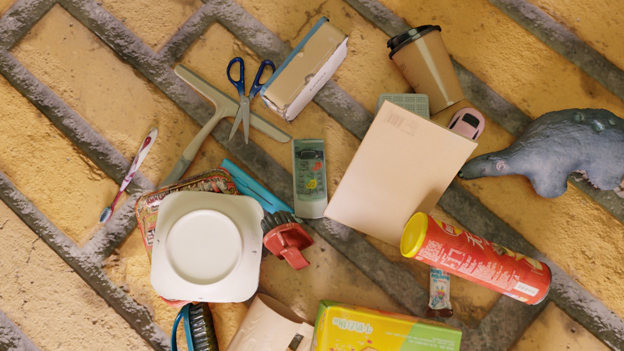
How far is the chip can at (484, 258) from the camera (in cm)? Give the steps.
Edges: (403, 230), (549, 287)
Actual size parallel to the image plane ≈ 23.7 cm
Apparent size = √((549 - 403)² + (287 - 230)²) = 157 px
Focal length ≈ 450 px
Depth = focal length · actual size / apparent size = 450 · 23.7 / 157 = 67.9 cm
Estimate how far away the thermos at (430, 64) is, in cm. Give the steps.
Edges: (409, 29), (438, 112)
Actual size parallel to the image plane ≈ 14.6 cm
Apparent size = √((438 - 409)² + (112 - 29)²) = 88 px
Depth = focal length · actual size / apparent size = 450 · 14.6 / 88 = 74.7 cm
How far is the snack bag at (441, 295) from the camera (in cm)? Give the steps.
Edges: (440, 269), (439, 317)
Actual size parallel to the image plane ≈ 7.7 cm
Apparent size = √((440 - 439)² + (317 - 269)²) = 48 px
Depth = focal length · actual size / apparent size = 450 · 7.7 / 48 = 72.2 cm
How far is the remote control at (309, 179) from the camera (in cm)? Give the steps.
Edges: (308, 138), (311, 219)
Actual size parallel to the image plane ≈ 13.4 cm
Apparent size = √((311 - 308)² + (219 - 138)²) = 81 px
Depth = focal length · actual size / apparent size = 450 · 13.4 / 81 = 74.4 cm
